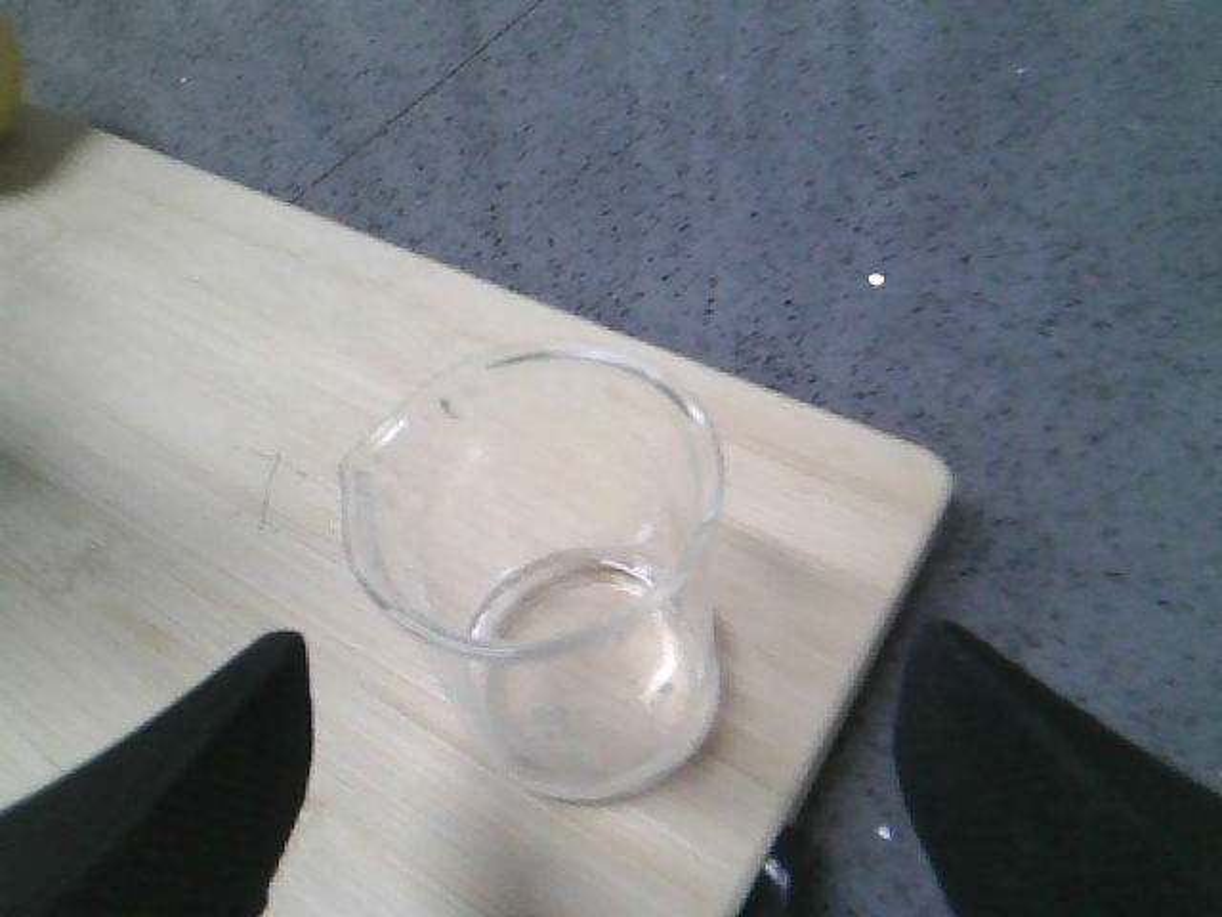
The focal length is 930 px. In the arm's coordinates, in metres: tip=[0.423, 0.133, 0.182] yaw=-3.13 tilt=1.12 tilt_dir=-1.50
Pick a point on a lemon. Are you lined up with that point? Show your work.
Lemon: pixel (10, 75)
Spot straight below the gripper: (656, 827)
Error right in the picture ≈ -0.176 m
Error up in the picture ≈ 0.214 m
Picture right, in the arm's axes = (cos(yaw), sin(yaw)) = (cos(-3.13), sin(-3.13)) = (-1.000, -0.012)
Picture up, in the arm's axes = (-sin(yaw), cos(yaw)) = (0.012, -1.000)
Move = error right × picture right + error up × picture up = -0.176 × (-1.000, -0.012) + 0.214 × (0.012, -1.000) = (0.179, -0.212) m
New position = tip + move = (0.423, 0.133) + (0.179, -0.212) = (0.602, -0.079) m
Distance to move = √(0.179² + (-0.212)²) = 0.277 m
Lined up (within 0.02 m)? 0.277 ≥ 0.02, so no
